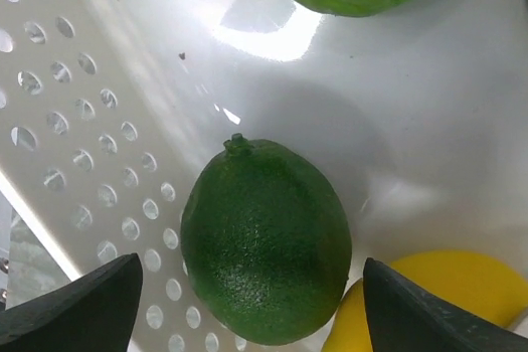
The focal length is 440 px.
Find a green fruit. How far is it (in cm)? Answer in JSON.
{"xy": [266, 233], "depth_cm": 14.2}
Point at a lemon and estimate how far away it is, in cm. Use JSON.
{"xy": [470, 279], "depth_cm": 15.9}
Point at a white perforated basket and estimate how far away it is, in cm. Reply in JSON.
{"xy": [94, 76], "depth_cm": 17.0}
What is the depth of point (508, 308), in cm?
14.9
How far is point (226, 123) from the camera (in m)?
0.188
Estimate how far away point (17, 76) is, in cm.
14.0
